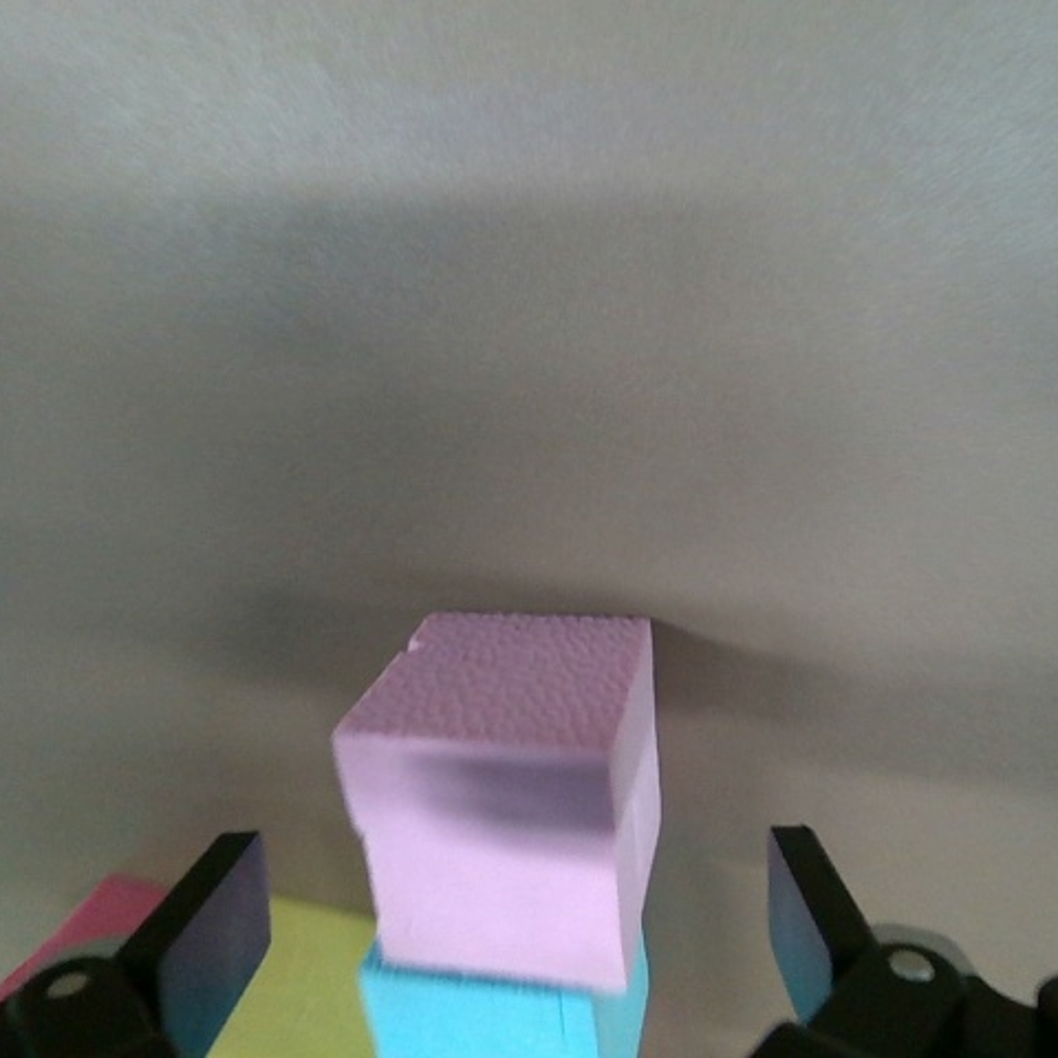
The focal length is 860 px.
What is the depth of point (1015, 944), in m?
0.228
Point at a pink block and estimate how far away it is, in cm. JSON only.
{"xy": [499, 759], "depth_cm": 16.9}
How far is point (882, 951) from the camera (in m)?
0.109
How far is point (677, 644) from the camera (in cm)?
21.7
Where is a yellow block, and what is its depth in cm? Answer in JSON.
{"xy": [298, 1008], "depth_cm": 24.5}
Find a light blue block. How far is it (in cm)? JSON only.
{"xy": [426, 1015], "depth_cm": 20.0}
